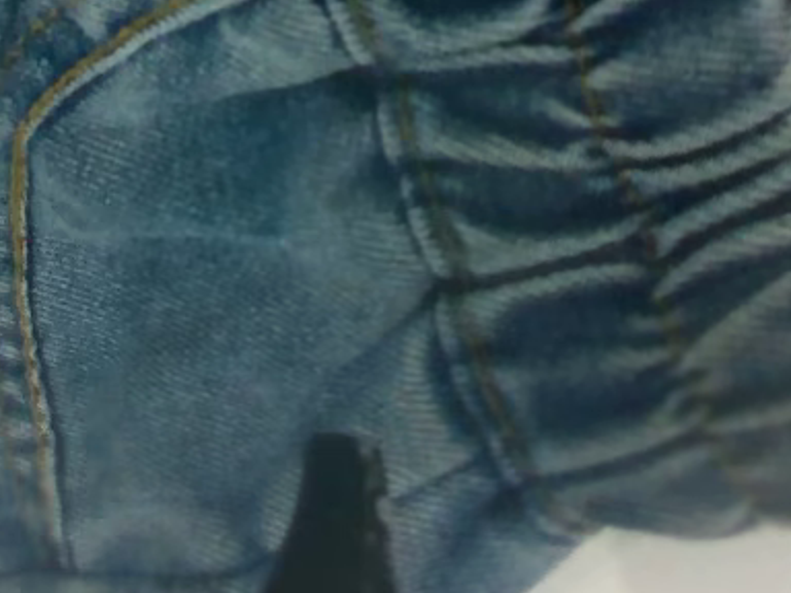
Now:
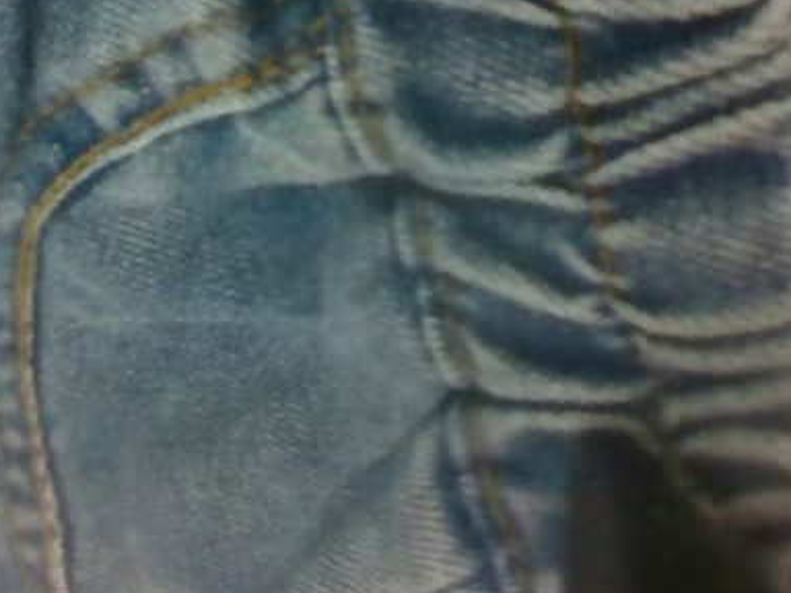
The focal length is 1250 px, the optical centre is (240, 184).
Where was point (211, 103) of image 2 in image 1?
[198, 3]
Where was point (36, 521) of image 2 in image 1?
[29, 433]
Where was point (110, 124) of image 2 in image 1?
[98, 34]
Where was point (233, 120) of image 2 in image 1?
[219, 21]
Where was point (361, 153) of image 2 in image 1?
[346, 38]
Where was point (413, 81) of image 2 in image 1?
out of view
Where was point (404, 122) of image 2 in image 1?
out of view
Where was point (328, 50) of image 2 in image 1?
out of view
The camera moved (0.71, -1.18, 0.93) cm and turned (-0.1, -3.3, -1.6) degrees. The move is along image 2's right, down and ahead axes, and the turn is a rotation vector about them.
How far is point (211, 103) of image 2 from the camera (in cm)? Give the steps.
In image 1: (198, 3)
Lens distortion: small
Without the rotation = (198, 3) rotated by (0.1, 3.3, 1.6) degrees = (275, 1)
Disparity in y = 1 - 103 = -102 px
Pixels from centre = 1 - 184 = -183 px
Depth = (focal length * move down - pixels from centre * move ahead) / disparity = (1250 * (-1.18) - (-183) * 0.93) / (-102) = (-1475 - (-170.19)) / (-102) = -1304.81 / (-102) = 12.8 cm
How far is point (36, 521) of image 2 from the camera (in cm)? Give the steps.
In image 1: (29, 433)
Lens distortion: small
Without the rotation = (29, 433) rotated by (0.1, 3.3, 1.6) degrees = (96, 424)
Disparity in y = 424 - 521 = -97 px
Pixels from centre = 424 - 184 = 240 px
Depth = (focal length * move down - pixels from centre * move ahead) / disparity = (1250 * (-1.18) - 240 * 0.93) / (-97) = (-1475 - 223.2) / (-97) = -1698.2 / (-97) = 17.5 cm
